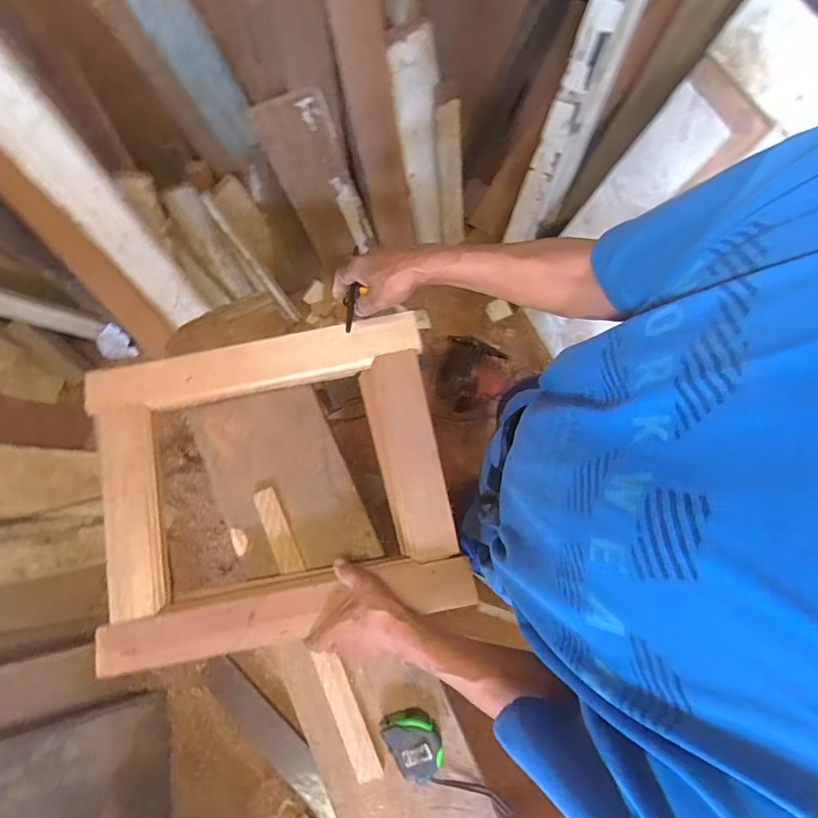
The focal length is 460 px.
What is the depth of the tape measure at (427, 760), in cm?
62.5
